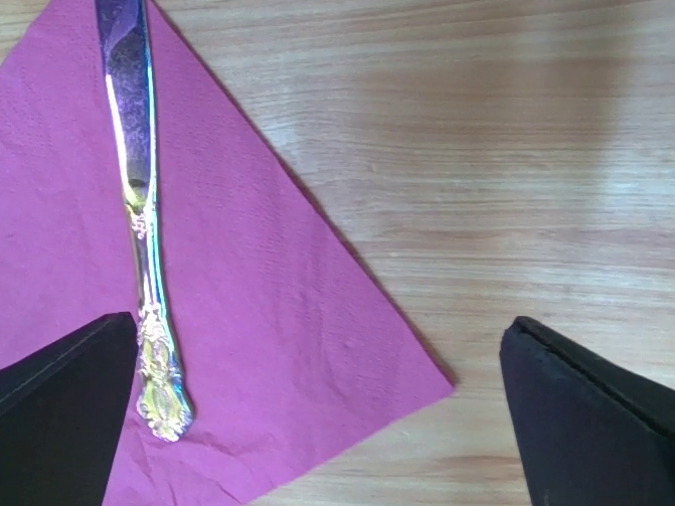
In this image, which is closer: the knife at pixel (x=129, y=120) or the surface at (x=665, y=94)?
Should be the surface at (x=665, y=94).
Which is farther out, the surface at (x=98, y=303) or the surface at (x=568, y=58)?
That's the surface at (x=98, y=303).
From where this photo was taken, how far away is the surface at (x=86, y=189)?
25.1 cm.
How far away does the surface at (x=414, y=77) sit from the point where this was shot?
20.7 cm or so.
